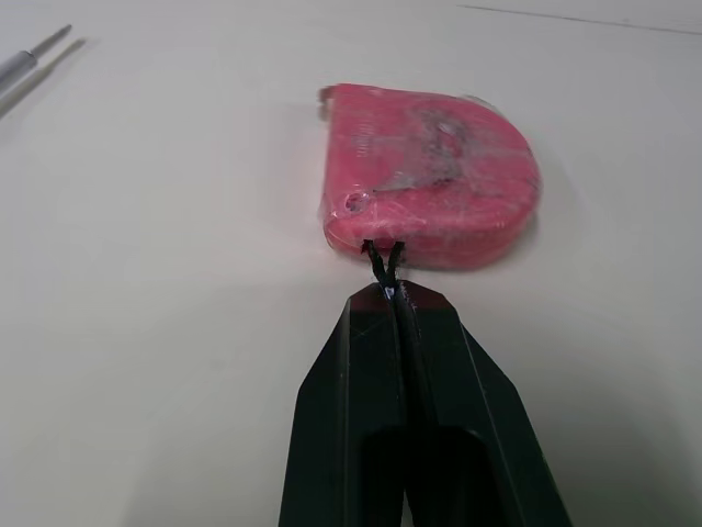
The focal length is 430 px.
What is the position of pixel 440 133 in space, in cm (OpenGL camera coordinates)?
(2.4, 3.5, -11.8)

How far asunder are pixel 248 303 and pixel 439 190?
53mm

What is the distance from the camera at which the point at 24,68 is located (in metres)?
0.145

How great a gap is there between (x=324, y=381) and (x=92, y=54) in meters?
0.167

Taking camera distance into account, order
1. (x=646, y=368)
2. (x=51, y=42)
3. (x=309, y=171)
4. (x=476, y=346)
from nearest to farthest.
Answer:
(x=476, y=346), (x=646, y=368), (x=309, y=171), (x=51, y=42)

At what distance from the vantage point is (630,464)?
85mm

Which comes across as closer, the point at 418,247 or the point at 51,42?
the point at 418,247

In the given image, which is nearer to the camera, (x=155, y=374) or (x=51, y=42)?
(x=155, y=374)

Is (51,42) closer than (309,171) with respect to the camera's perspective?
No

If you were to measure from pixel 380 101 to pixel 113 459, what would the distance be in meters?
0.110

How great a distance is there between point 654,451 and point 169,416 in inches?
3.84

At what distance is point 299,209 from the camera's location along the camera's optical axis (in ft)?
0.388

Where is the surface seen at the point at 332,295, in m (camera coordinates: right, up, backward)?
(-0.005, -0.008, -0.102)

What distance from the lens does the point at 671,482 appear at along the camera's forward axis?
84 mm

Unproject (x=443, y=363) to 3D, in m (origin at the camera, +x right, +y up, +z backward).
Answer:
(0.014, -0.016, -0.067)

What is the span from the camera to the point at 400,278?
0.108 meters

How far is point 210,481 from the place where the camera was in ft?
0.249

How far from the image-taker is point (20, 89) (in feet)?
0.466

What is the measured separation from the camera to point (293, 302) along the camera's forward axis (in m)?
0.100

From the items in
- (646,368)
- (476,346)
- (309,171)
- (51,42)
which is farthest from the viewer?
(51,42)

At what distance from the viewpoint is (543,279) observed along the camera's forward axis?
11.2 cm

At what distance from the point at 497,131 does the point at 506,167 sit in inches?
0.60
